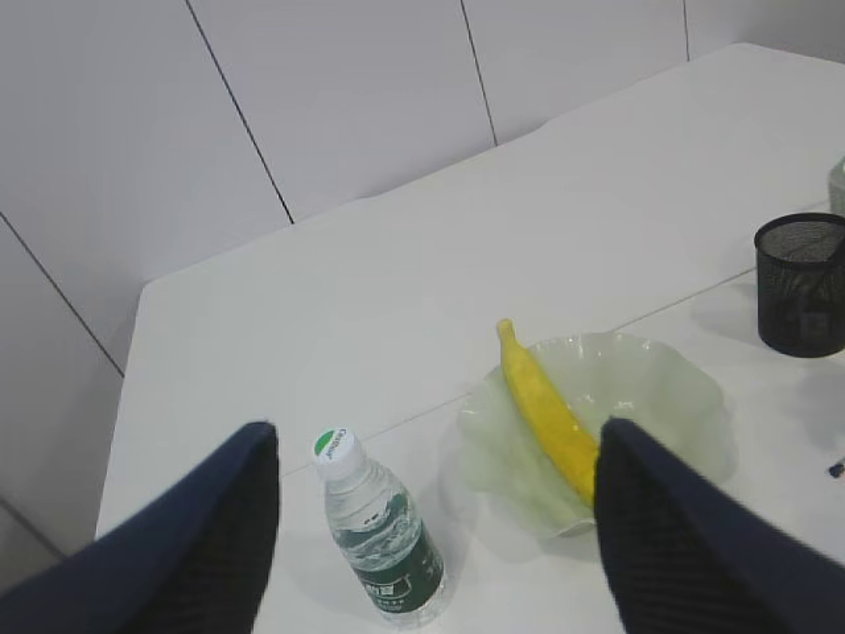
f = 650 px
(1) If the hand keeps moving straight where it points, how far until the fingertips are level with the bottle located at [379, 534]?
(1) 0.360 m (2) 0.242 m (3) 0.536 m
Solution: 2
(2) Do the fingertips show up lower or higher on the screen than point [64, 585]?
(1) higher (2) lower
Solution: 1
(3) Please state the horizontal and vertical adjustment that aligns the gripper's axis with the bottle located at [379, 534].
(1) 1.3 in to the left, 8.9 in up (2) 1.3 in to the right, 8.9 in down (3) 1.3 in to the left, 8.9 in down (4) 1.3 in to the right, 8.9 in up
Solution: 3
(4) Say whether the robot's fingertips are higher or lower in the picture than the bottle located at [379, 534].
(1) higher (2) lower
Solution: 1
